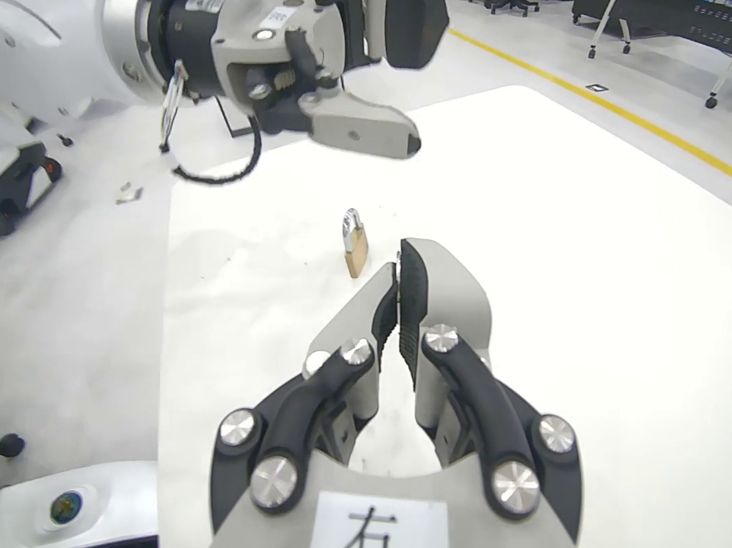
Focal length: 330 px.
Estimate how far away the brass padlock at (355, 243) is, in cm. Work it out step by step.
Actual span: about 6.5 cm
Opposite edges: (352, 208), (359, 276)
Span in the image = sqrt((359 - 352)^2 + (276 - 208)^2) = 68 px
Distance = focal length * actual span / span in the image = 330 * 6.5 / 68 = 31.5 cm
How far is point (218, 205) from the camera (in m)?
0.433
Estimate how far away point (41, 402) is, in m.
0.964
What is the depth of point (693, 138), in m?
1.719
